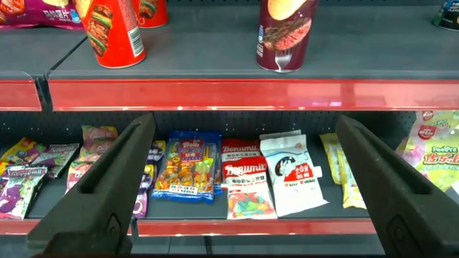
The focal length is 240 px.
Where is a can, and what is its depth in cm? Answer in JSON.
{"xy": [285, 14], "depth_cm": 26.1}
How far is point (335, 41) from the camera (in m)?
0.380
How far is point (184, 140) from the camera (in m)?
0.725
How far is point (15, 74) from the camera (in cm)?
30.6
